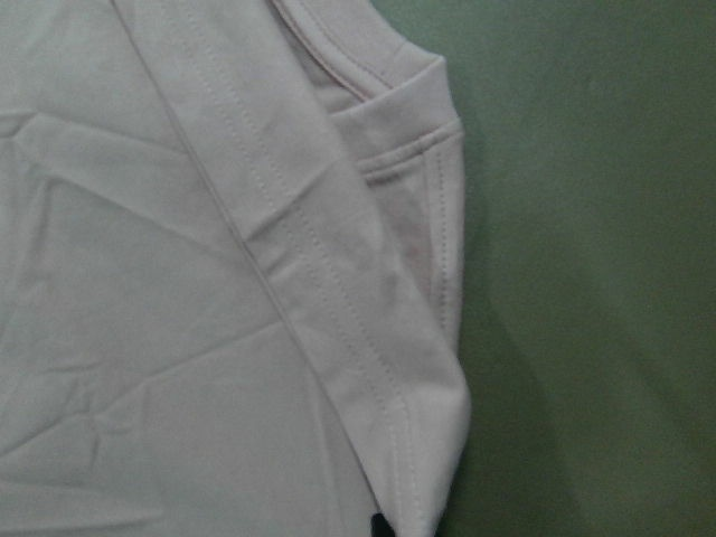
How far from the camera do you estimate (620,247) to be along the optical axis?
0.511 ft

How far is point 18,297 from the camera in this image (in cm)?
16.2

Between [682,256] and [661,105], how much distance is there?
46 millimetres

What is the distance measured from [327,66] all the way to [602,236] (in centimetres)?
9.9

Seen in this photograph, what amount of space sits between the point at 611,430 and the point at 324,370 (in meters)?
0.09

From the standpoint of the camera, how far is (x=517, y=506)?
15.4 centimetres

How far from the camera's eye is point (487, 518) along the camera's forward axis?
0.15 meters

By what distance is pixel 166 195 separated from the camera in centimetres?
16.2

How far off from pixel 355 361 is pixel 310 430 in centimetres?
2.5

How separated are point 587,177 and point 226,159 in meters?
0.11

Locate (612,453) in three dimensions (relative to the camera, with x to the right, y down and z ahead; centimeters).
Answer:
(7.5, 5.5, 15.3)

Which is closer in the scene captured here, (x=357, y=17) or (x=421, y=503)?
(x=421, y=503)

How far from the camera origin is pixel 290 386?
0.516ft

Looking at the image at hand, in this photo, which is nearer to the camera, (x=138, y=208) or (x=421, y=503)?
(x=421, y=503)

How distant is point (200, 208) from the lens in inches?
6.36

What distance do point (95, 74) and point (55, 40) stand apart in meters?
0.02

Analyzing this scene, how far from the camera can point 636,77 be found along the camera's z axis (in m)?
0.16

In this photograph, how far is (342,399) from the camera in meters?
0.15

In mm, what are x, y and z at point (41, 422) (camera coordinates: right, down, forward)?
(-98, 48, 160)

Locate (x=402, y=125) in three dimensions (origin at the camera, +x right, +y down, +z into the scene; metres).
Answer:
(0.013, -0.043, 0.158)
